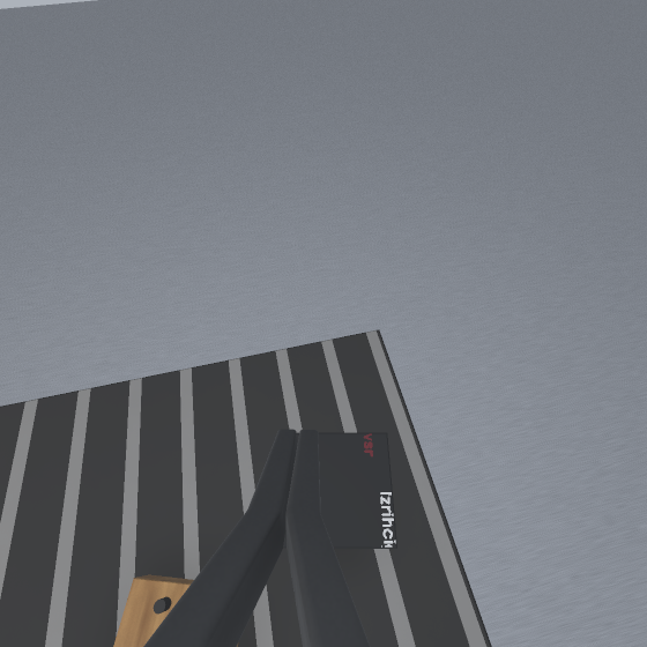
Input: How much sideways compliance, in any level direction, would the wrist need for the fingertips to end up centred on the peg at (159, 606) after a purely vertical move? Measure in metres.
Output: 0.124 metres
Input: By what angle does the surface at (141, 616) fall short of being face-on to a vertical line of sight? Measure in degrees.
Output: 0°
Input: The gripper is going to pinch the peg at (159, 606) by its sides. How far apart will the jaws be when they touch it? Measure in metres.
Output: 0.008 metres
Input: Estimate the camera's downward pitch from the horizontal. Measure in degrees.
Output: 59°
